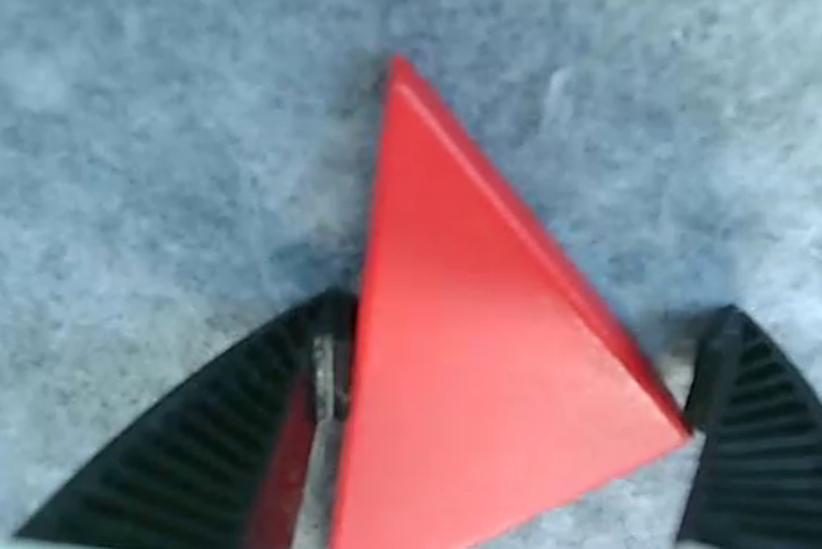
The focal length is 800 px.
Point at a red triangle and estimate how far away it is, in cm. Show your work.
Position in the image: (508, 397)
Opposite edges: (359, 324), (645, 360)
Apparent span = √((645 - 359)² + (360 - 324)²) = 288 px
Actual span ≈ 3.9 cm
Distance from the camera = focal length · actual span / apparent span = 800 · 3.9 / 288 = 10.8 cm
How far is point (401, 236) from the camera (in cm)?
9.9
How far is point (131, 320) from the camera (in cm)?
12.0
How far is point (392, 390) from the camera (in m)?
0.109
